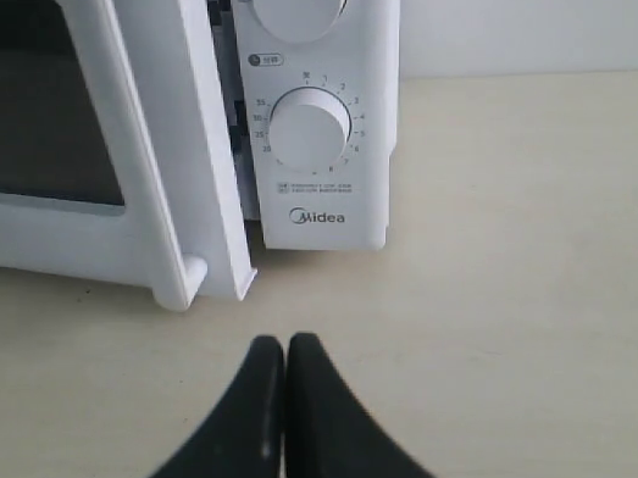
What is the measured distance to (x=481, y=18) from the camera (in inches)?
23.40

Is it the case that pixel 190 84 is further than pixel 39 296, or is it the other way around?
pixel 39 296

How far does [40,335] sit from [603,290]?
1.141 feet

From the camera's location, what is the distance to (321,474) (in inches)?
2.88

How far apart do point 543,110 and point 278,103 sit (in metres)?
0.332

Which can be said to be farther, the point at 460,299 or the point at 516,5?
the point at 516,5

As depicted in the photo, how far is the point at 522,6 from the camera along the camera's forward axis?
0.584 m

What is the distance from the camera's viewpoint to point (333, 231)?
15.06 inches

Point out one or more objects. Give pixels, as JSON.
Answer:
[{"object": "door", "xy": [60, 243]}, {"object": "handle", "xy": [139, 133]}]

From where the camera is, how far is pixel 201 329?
14.57 inches

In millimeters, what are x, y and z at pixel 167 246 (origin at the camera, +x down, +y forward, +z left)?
(4, 323, 82)

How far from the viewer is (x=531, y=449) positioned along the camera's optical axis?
0.971ft

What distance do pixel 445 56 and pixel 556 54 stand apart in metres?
0.107

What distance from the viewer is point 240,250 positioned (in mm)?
368

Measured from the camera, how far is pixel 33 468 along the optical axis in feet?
0.993

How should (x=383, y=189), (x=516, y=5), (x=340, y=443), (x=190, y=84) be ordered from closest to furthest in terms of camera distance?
1. (x=340, y=443)
2. (x=190, y=84)
3. (x=383, y=189)
4. (x=516, y=5)

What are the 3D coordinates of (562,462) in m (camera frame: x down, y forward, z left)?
(0.103, 0.290, -0.112)

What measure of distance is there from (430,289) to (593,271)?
4.04 inches
